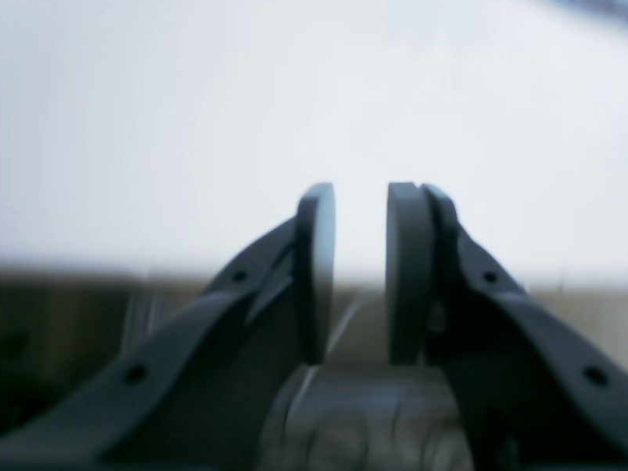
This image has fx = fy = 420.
From where this photo was taken, how far away is pixel column 110, row 54 (mm)? Roughly is fine. Format: JSON
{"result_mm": 312}
How far is pixel column 403, row 175 from pixel column 571, row 203 (mm)? Roughly is fine. Format: JSON
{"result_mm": 95}
Can you tell how far pixel column 269, row 140 is from the camera (mm)? Roughly is fine. Format: JSON
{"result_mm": 265}
From pixel column 350, row 50, how far is pixel column 110, row 54 (mm)? Roughly is fine. Format: JSON
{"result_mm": 167}
